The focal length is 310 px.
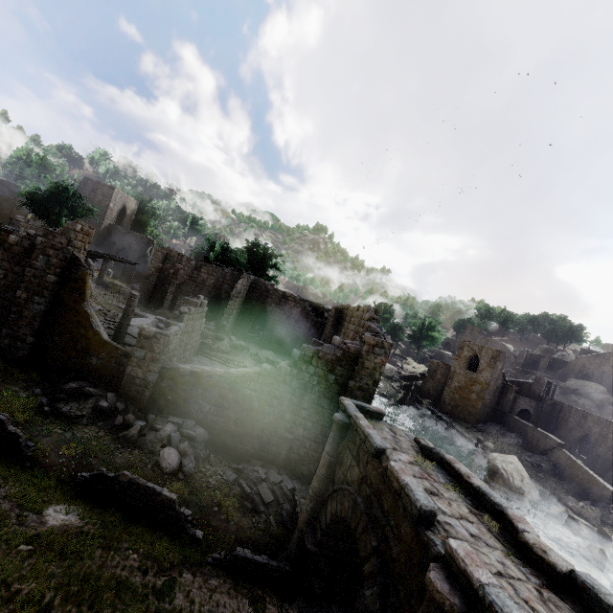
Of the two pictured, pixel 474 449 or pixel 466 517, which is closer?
pixel 466 517

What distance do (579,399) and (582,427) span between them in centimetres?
2708

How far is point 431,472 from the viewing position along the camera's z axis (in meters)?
7.52

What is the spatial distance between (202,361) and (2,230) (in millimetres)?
11773

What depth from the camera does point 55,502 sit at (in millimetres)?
8102

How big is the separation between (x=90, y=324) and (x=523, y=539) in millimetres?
16430

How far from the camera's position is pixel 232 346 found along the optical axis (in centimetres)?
2598

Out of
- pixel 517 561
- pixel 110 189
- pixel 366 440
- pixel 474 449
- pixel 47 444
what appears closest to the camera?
pixel 517 561

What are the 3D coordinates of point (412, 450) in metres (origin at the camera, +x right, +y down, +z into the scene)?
(3.00, 4.09, 8.69)

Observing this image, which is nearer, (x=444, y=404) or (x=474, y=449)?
(x=474, y=449)

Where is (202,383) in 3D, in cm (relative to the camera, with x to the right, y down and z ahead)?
(-481, 357, 1417)

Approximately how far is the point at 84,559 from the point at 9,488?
2900mm

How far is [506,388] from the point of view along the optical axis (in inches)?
1761

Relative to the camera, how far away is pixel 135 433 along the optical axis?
1201 centimetres

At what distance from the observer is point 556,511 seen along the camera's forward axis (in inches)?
1082

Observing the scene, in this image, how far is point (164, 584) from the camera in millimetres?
7426

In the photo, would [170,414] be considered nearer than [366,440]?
No

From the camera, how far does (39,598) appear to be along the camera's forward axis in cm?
602

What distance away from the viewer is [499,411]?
44.6 metres

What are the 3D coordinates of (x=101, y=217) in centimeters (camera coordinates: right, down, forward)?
(-2577, -1111, 3844)

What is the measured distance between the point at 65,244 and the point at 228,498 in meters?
12.8

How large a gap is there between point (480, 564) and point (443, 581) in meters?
0.54

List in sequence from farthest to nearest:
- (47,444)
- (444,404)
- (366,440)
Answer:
(444,404) > (47,444) > (366,440)
